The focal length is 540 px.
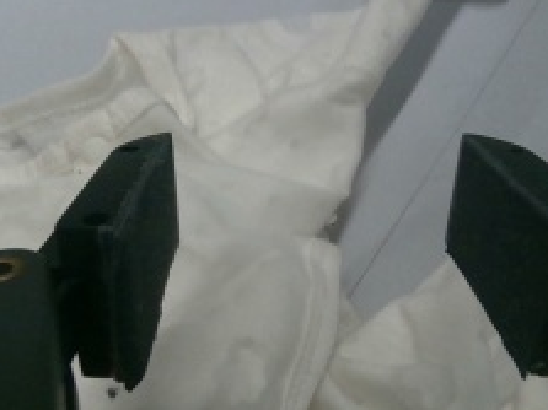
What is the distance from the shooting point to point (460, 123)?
21.7 cm

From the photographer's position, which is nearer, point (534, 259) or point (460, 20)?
point (534, 259)

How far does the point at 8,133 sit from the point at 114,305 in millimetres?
147

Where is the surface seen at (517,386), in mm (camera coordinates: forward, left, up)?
(162, -76, -57)

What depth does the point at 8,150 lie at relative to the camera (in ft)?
0.64

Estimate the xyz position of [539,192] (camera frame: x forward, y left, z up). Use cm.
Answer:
(8.7, -4.3, 0.2)

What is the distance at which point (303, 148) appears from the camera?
183mm

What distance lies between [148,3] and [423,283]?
16.8 centimetres

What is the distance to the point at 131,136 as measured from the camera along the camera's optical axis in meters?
0.20

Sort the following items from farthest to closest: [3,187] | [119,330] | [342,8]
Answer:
[342,8] > [3,187] > [119,330]

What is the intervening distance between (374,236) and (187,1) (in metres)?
0.14

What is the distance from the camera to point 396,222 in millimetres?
193

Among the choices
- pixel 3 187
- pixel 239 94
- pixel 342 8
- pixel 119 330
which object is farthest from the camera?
pixel 342 8

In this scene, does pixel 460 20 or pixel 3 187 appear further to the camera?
pixel 460 20

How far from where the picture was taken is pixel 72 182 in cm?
18.9

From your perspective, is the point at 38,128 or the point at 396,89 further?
the point at 396,89

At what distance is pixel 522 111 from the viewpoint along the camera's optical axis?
223 millimetres

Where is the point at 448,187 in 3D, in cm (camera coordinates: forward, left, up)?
(20.2, -6.6, 0.6)

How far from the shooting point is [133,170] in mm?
95

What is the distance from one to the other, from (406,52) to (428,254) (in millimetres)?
97

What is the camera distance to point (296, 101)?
184 mm

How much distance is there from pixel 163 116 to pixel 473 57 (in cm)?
13.7
